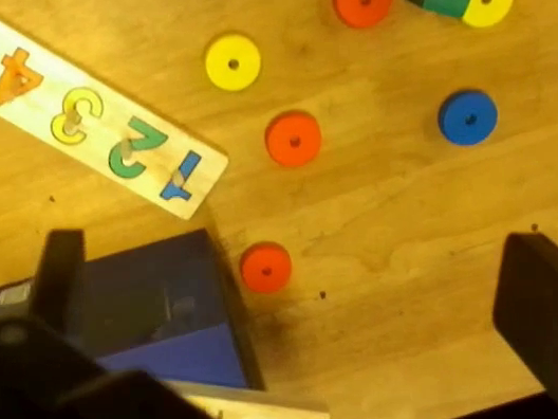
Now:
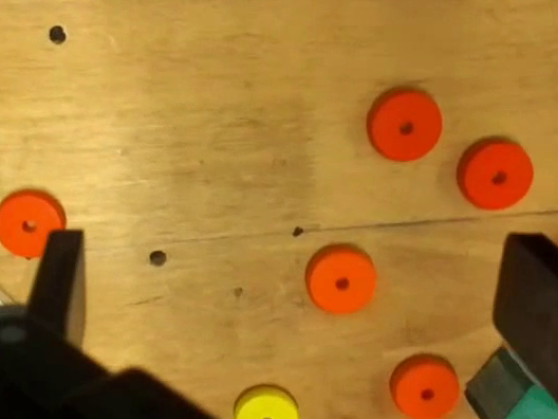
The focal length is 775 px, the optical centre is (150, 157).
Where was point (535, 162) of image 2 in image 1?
out of view
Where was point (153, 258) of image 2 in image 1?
out of view
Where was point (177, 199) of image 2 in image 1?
out of view
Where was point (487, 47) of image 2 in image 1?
out of view
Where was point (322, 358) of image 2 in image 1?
out of view
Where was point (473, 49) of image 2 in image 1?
out of view
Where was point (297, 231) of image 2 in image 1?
out of view
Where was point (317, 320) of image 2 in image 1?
out of view
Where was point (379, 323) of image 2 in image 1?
out of view
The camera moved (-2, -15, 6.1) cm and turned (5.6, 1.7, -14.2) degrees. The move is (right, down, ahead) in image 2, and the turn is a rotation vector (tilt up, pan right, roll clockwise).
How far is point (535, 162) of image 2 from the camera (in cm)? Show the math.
In image 1: out of view, so can't triangulate
Depth ≈ 40.7 cm
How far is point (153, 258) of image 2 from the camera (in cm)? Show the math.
In image 1: out of view, so can't triangulate
Depth ≈ 42.5 cm
